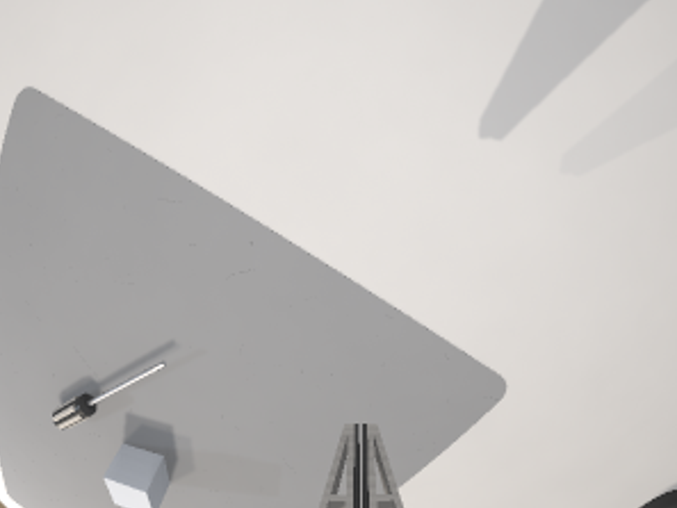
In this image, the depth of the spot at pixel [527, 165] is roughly 147 mm.
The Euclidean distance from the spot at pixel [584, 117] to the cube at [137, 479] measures 318 mm.
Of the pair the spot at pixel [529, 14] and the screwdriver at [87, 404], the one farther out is the screwdriver at [87, 404].
